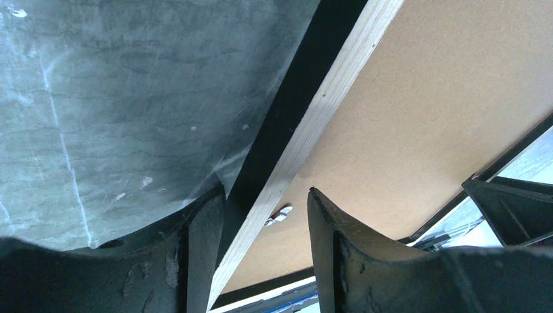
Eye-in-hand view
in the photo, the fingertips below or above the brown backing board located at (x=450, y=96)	below
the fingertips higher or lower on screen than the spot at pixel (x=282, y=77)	lower
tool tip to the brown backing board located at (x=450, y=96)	129 mm
